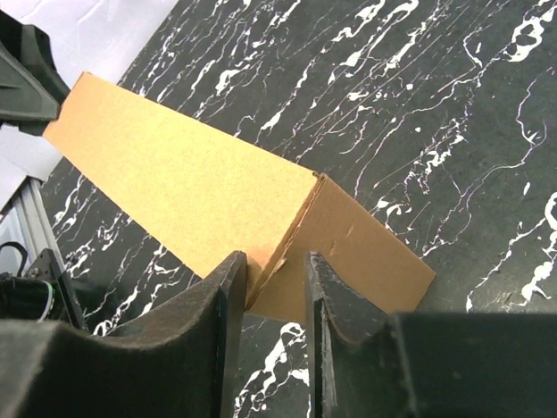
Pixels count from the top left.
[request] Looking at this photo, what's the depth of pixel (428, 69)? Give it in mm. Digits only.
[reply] 352
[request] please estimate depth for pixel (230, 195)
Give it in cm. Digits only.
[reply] 17.0
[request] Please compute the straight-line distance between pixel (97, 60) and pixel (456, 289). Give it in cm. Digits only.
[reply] 69.7
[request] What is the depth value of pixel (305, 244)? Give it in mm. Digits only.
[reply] 156
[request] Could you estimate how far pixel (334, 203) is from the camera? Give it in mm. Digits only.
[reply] 160
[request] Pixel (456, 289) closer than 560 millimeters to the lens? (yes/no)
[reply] yes
